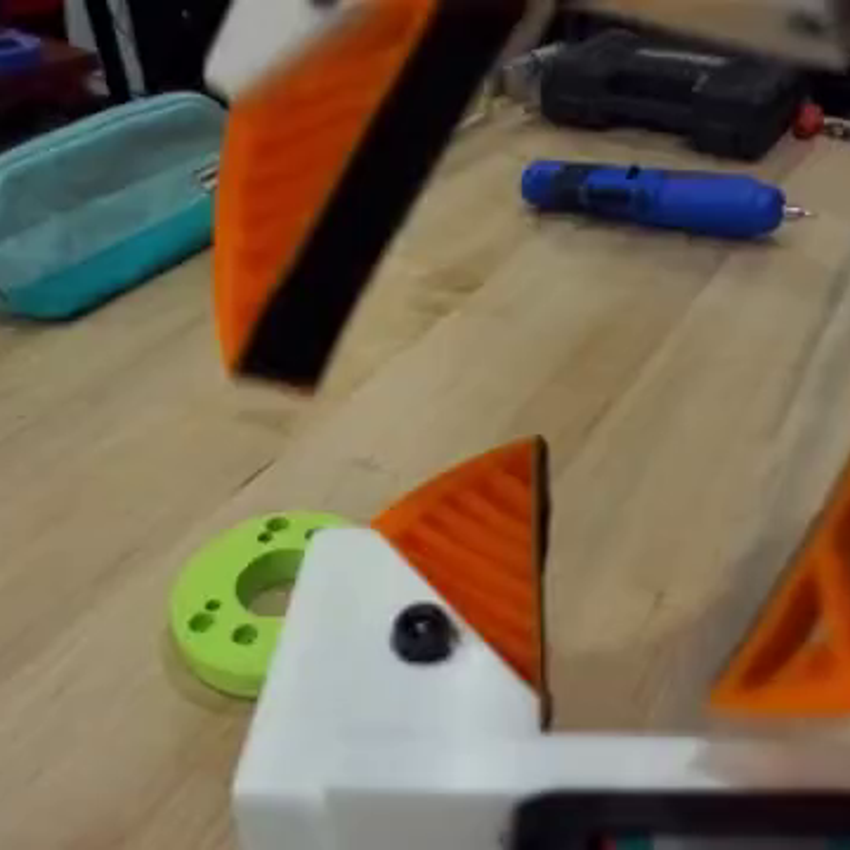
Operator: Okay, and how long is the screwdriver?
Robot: 20.9 centimetres.
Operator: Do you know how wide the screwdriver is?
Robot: 4.5 centimetres.
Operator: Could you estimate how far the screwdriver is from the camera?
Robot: 65.7 centimetres.
